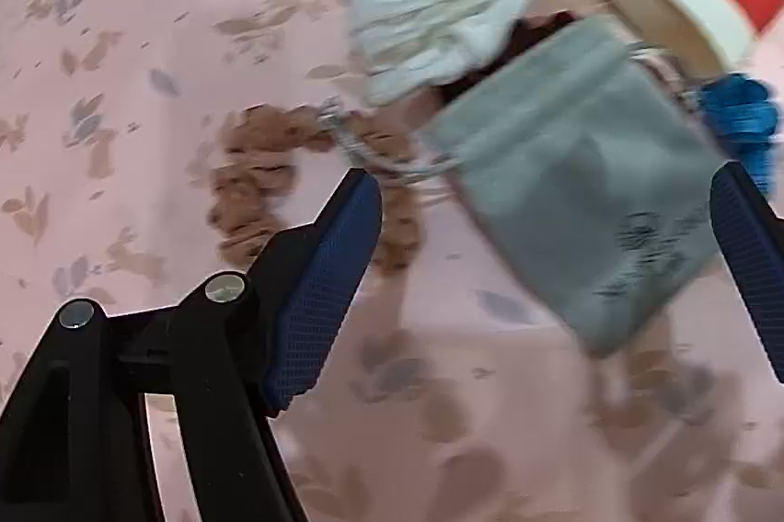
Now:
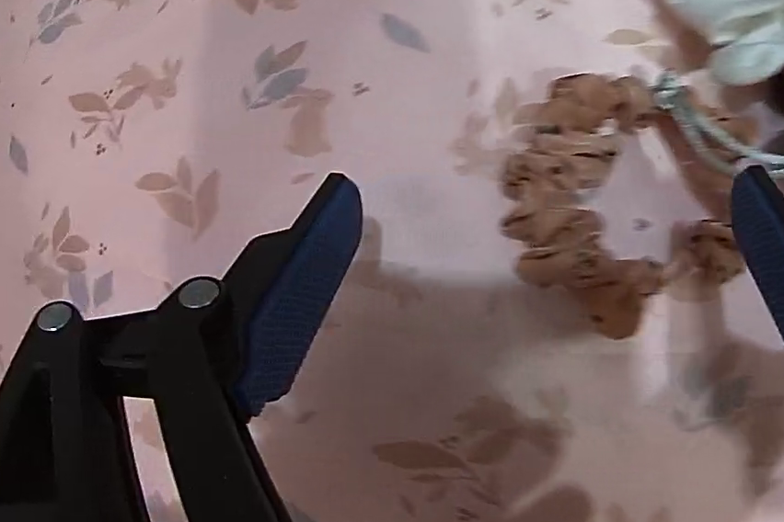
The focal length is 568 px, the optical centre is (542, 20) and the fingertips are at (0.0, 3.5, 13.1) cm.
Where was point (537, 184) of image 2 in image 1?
[227, 191]
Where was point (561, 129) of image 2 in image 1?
[243, 149]
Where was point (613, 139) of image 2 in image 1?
[287, 155]
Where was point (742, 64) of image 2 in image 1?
[378, 89]
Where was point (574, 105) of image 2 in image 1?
[249, 130]
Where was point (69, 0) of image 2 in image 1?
out of view
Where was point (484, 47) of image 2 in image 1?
[216, 89]
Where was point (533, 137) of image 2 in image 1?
[229, 156]
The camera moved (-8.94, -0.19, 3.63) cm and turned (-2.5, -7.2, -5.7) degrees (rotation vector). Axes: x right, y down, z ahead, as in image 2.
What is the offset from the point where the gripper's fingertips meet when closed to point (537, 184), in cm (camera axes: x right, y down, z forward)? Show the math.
Same point in image 1: (227, 191)
Lens distortion: too large to triangulate
Depth ≈ 14.8 cm
Right of the camera = (x - centre x) × depth / focal length = (537 - 542) × 14.8 / 568 = -0.1 cm
Down from the camera = (y - centre y) × depth / focal length = (184 - 20) × 14.8 / 568 = 4.3 cm
Offset = (right, down, depth) - fingertips = (-0.1, 4.3, 14.8) - (0.0, 3.5, 13.1) = (-0.1, 0.8, 1.7) cm
Between the fingers? maybe
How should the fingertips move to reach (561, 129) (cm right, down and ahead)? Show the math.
Same point in image 1: (243, 149)
Lens distortion: too large to triangulate
Depth ≈ 15.3 cm
Right of the camera = (x - centre x) × depth / focal length = (561 - 542) × 15.3 / 568 = 0.5 cm
Down from the camera = (y - centre y) × depth / focal length = (129 - 20) × 15.3 / 568 = 2.9 cm
Offset = (right, down, depth) - fingertips = (0.5, 2.9, 15.3) - (0.0, 3.5, 13.1) = (0.5, -0.6, 2.2) cm
Between the fingers? no
